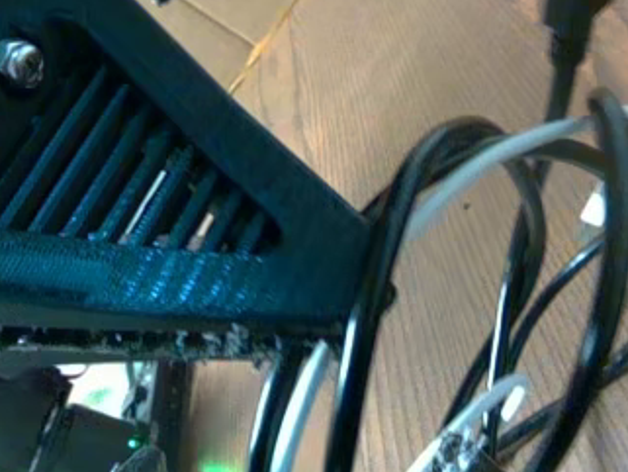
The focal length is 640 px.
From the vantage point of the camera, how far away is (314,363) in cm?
9.0

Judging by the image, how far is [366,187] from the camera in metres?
0.424

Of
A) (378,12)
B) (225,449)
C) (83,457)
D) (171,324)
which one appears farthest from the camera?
(378,12)

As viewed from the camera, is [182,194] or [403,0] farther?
[403,0]

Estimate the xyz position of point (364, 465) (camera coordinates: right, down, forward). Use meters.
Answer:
(0.024, 0.107, 0.292)

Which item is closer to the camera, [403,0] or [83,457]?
[83,457]

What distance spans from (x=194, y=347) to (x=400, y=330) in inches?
9.35

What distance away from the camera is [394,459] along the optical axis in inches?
10.89

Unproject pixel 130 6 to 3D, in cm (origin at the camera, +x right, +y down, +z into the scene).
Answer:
(-2.7, -3.4, 9.5)

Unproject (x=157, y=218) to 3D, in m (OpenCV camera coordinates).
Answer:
(-0.022, -0.002, 0.089)

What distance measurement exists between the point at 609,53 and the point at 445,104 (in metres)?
0.112

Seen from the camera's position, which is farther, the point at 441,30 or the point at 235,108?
the point at 441,30

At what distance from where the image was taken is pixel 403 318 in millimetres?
322

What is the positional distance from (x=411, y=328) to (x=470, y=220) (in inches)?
2.34

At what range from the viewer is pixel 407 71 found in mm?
455

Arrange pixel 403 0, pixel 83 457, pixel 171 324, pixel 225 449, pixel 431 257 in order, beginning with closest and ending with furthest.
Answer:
1. pixel 171 324
2. pixel 431 257
3. pixel 225 449
4. pixel 83 457
5. pixel 403 0

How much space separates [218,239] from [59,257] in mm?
21

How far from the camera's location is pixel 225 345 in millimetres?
90

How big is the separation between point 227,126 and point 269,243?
0.018 m

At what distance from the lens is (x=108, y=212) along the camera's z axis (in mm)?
91

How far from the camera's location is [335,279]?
8.9 centimetres

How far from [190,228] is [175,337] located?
16 mm

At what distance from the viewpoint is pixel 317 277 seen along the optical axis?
0.088 metres
